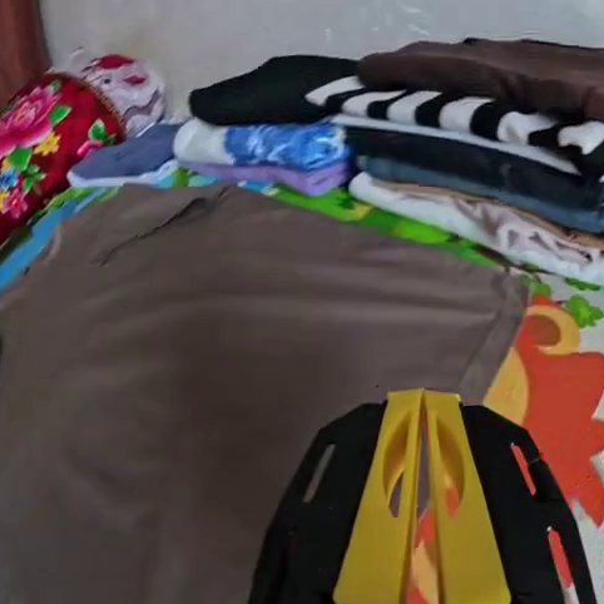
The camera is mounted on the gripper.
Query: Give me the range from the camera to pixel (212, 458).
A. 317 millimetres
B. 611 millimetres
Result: A
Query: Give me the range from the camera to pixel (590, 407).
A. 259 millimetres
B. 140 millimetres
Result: A
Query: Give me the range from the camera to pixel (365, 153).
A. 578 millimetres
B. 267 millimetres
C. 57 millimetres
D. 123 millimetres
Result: A
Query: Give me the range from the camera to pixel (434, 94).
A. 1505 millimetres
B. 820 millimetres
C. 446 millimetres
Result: C
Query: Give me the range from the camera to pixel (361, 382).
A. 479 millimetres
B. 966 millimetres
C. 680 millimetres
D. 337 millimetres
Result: D
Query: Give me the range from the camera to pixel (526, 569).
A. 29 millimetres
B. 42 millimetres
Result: B
